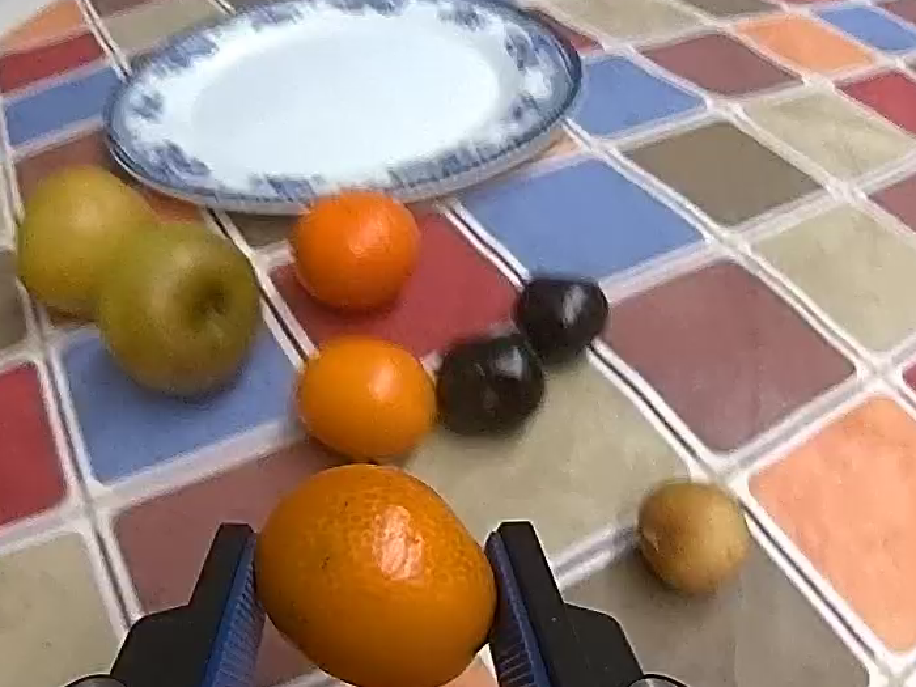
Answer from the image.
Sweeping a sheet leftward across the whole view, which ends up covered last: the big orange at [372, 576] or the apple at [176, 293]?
the apple

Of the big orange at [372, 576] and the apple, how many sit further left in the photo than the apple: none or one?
none

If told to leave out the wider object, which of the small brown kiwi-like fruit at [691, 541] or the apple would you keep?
the small brown kiwi-like fruit

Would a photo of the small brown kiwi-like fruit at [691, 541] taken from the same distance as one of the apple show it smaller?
yes

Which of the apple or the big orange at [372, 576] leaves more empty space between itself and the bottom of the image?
the apple

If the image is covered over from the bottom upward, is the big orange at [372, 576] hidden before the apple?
yes

